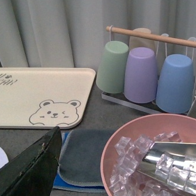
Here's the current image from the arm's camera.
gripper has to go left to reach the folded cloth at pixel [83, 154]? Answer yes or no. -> yes
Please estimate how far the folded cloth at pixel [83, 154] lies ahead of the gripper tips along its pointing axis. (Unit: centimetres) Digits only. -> 23.4
